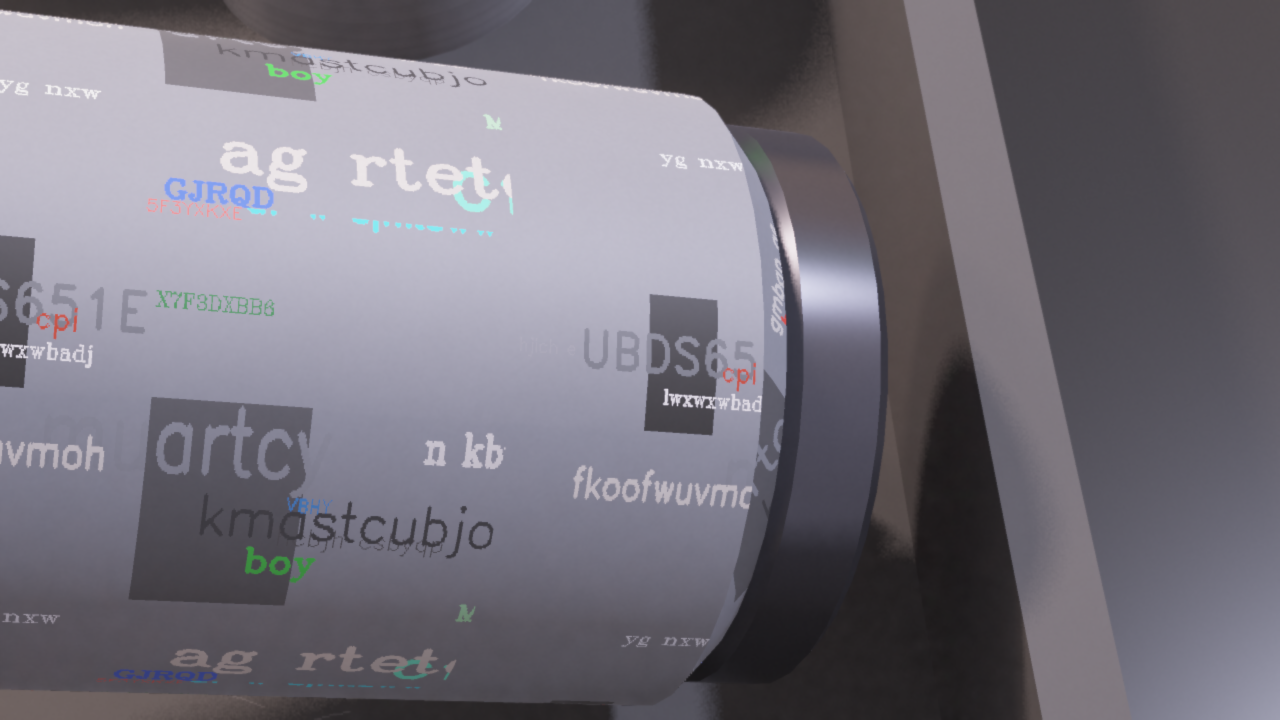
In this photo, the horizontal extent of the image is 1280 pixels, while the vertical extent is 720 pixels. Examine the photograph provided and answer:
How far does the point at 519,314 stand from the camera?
9.92 inches

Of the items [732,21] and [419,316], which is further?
[732,21]

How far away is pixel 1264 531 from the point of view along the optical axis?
37.4 cm

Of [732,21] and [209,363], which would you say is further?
[732,21]

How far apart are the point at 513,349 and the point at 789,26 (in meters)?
0.209

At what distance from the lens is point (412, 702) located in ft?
1.156

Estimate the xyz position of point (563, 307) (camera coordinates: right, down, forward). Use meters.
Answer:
(-0.009, -0.007, 0.254)

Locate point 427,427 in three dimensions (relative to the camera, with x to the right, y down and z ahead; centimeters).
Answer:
(-2.6, 0.8, 24.8)

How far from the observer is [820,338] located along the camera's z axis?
0.268m

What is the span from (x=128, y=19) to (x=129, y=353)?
225 mm

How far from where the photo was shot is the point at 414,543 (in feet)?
0.826

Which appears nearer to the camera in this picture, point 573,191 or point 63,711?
point 573,191

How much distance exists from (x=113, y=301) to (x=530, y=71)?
20.9cm

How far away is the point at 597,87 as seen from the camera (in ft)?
0.941

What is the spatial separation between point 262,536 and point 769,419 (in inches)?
2.59

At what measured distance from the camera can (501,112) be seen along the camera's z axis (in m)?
0.269

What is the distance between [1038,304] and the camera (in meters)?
0.311
